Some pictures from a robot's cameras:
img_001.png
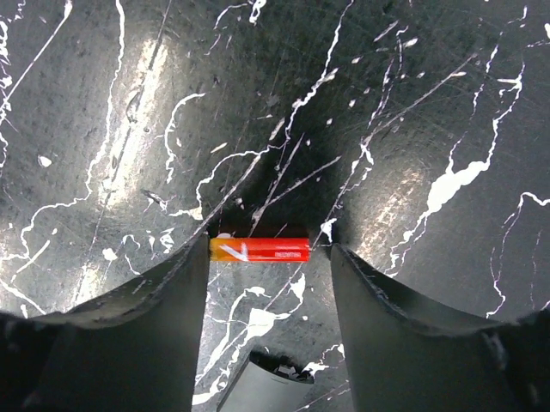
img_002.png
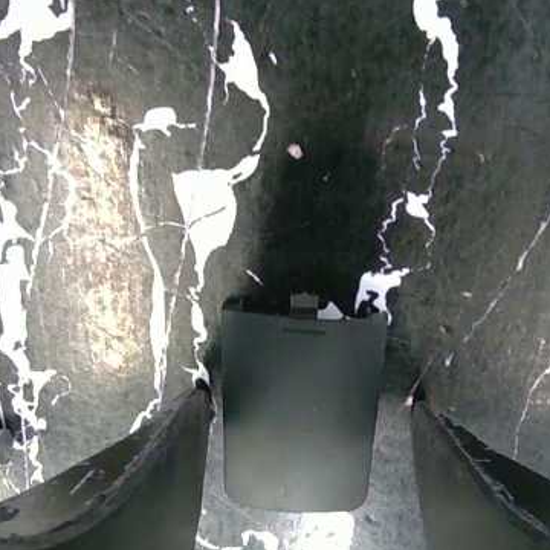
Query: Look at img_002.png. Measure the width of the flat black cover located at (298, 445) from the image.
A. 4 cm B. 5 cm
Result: A
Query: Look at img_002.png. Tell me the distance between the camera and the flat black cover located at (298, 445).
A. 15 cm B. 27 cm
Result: A
